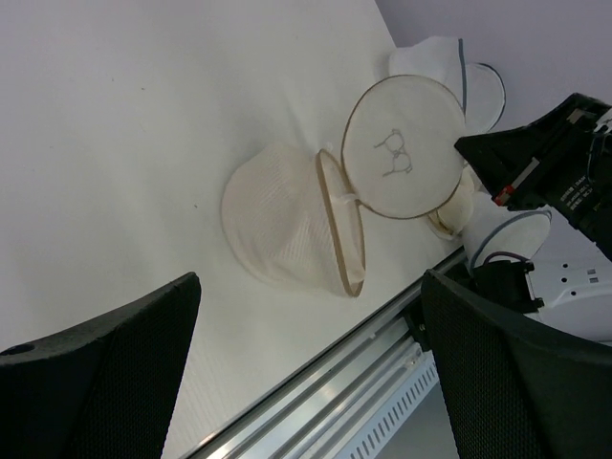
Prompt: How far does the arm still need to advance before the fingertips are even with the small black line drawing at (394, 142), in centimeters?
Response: 23.6 centimeters

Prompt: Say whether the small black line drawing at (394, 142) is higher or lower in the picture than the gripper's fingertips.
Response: higher

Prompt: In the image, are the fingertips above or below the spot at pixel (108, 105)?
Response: below

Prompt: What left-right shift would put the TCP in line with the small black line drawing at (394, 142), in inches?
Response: right: 3.5 inches

